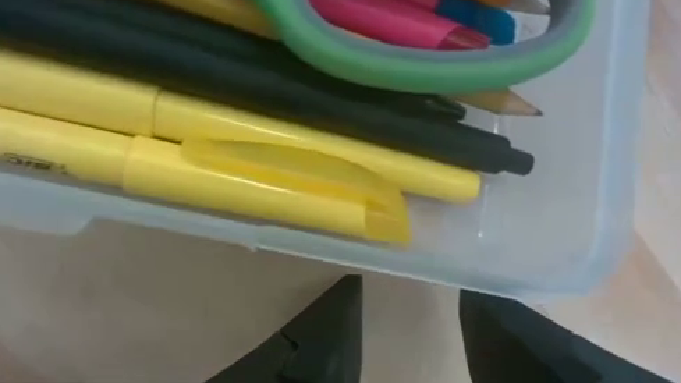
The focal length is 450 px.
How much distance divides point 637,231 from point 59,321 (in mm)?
155

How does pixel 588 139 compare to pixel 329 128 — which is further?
pixel 588 139

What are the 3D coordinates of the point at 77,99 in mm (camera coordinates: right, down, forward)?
(-46, -16, 82)

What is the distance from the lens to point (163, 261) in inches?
3.72

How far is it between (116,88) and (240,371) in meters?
0.054

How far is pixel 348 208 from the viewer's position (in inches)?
3.60

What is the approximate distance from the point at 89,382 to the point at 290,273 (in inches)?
1.72

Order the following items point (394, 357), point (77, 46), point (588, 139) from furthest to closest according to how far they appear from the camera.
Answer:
point (588, 139) > point (394, 357) > point (77, 46)

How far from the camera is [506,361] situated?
0.248 feet

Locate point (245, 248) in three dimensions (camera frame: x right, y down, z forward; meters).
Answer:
(-0.020, 0.012, 0.100)

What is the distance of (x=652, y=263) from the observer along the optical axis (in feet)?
0.447

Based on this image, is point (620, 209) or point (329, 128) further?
point (620, 209)

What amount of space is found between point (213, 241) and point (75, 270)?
0.085ft

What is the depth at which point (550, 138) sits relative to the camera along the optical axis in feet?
0.421

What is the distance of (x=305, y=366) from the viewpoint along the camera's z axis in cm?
6.3

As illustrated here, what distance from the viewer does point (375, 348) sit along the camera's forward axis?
0.105m

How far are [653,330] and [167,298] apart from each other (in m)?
0.141

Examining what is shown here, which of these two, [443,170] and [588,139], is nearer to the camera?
[443,170]

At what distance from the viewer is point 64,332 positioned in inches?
3.45

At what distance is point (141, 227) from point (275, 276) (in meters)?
0.029

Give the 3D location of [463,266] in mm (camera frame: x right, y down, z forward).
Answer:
(32, 20, 116)

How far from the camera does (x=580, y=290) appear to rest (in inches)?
4.97

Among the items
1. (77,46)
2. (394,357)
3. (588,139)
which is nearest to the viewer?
(77,46)
